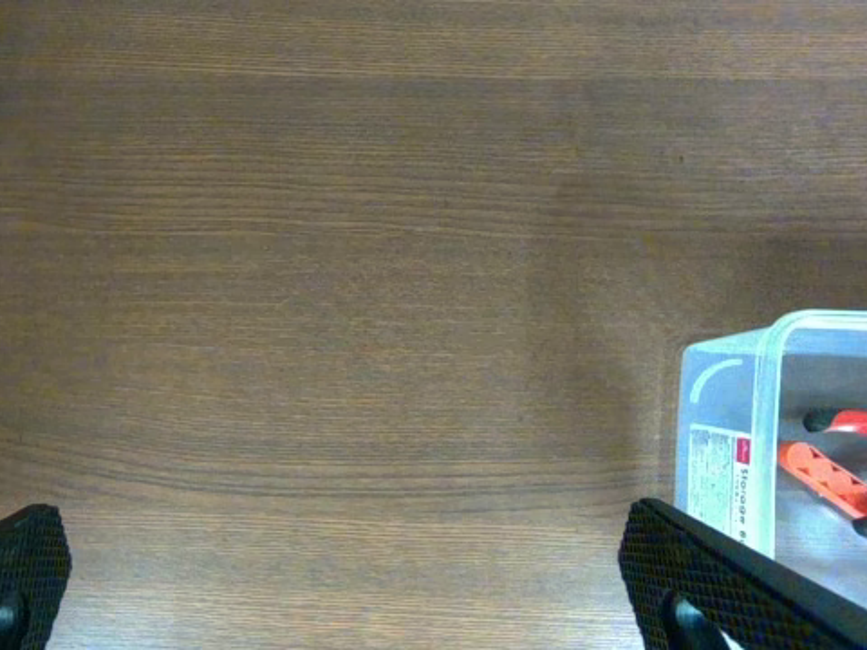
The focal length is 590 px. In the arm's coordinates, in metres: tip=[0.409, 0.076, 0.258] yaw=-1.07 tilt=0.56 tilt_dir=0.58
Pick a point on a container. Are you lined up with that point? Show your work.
Container: pixel (835, 360)
Spot straight below the gripper: (370, 424)
Gap right in the picture: about 0.284 m
Gap up in the picture: about 0.040 m
Picture right, in the arm's axes = (cos(yaw), sin(yaw)) = (cos(-1.07), sin(-1.07)) = (0.480, -0.877)
Picture up, in the arm's axes = (-sin(yaw), cos(yaw)) = (0.877, 0.480)
Move = gap right * picture right + gap up * picture up = 0.284 * (0.480, -0.877) + 0.040 * (0.877, 0.480) = (0.171, -0.230) m
Goal = tip + move = (0.409, 0.076) + (0.171, -0.230) = (0.580, -0.154) m
Distance to move = sqrt(0.171^2 + (-0.230)^2) = 0.287 m
Lined up (within 0.02 m)? 0.287 >= 0.02, so no
